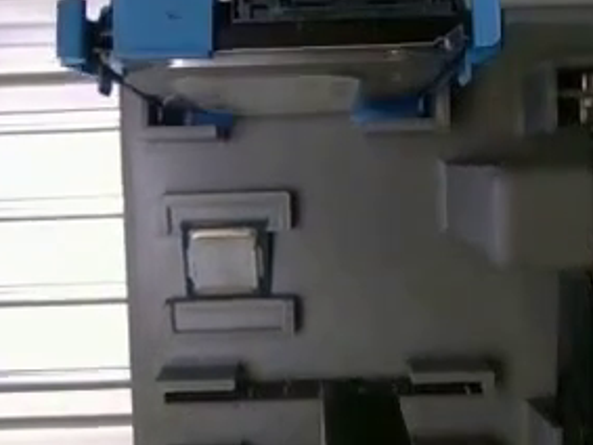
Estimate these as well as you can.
I want to know how far the surface at (501, 234) is from the camera.
23.3 centimetres
So how far is the surface at (420, 276) from the surface at (59, 150)?
17.1 centimetres
Estimate the camera's range to the surface at (420, 276).
36.7 centimetres
What's the distance to the surface at (13, 61) from the camera position?
37.0 centimetres
What's the camera depth reading for the surface at (334, 116)?
36.1 centimetres
